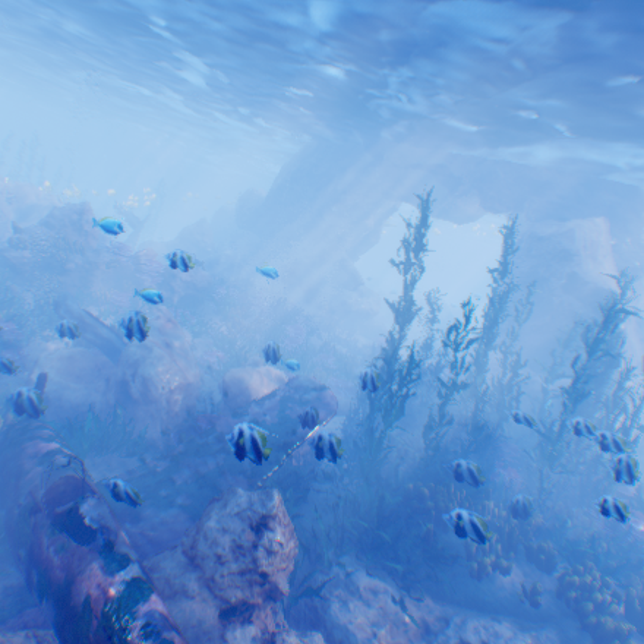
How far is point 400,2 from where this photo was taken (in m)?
11.4

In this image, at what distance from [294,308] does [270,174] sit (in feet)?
154

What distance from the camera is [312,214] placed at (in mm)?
33927

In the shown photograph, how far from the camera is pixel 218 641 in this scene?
21.6 feet

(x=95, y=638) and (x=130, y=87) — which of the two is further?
(x=130, y=87)

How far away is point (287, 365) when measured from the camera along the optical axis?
1209cm

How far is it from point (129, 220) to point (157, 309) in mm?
20701

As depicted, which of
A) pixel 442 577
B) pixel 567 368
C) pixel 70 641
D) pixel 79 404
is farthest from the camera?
pixel 567 368

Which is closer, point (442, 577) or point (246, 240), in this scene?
point (442, 577)

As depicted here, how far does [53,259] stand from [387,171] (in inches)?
767

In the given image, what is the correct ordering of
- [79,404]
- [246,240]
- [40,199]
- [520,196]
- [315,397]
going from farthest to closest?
[246,240], [40,199], [520,196], [79,404], [315,397]

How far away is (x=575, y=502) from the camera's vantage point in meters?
15.3

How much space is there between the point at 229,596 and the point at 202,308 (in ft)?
57.8

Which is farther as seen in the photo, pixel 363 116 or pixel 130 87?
pixel 130 87

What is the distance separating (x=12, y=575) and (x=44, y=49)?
30604 millimetres

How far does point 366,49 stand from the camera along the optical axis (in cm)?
1477

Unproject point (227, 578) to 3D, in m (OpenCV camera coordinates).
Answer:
(-1.38, 3.58, 7.09)

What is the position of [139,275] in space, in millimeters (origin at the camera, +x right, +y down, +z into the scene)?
(-8484, -2227, 21004)

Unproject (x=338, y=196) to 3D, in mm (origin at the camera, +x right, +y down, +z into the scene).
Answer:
(1035, -8478, 30478)

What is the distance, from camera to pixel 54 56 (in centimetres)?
2728

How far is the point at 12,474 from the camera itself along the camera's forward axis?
8.13 meters

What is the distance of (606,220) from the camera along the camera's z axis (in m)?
23.4

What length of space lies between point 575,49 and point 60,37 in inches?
971
